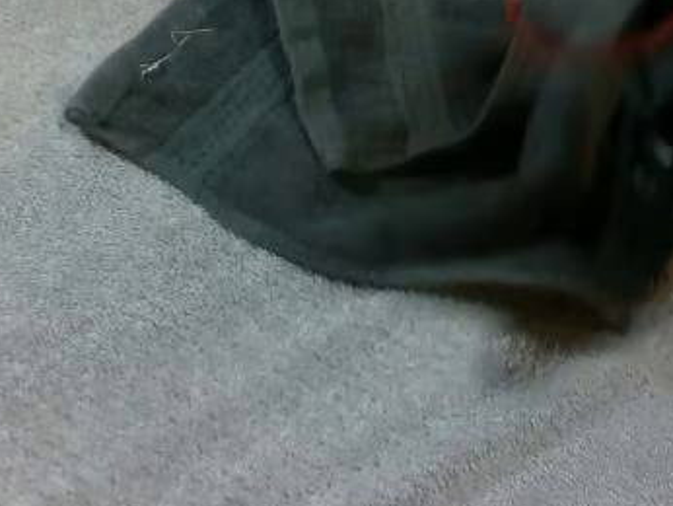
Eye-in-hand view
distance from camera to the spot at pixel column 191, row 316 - 42 centimeters
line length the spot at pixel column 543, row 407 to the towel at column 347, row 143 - 13 centimeters
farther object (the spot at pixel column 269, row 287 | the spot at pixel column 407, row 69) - the spot at pixel column 407, row 69
